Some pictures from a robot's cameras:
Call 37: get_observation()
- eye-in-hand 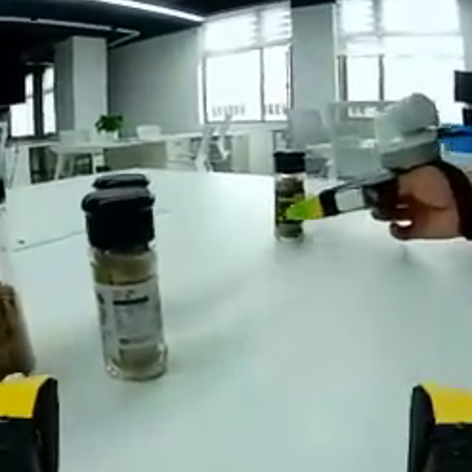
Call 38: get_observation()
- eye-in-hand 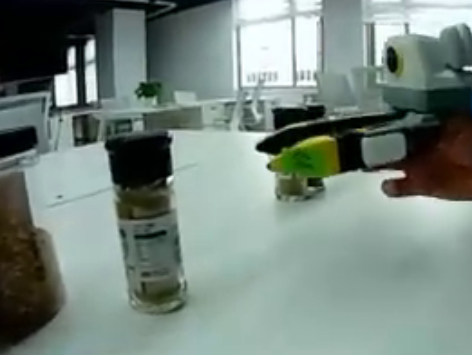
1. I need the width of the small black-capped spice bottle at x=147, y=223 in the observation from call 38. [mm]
34 mm
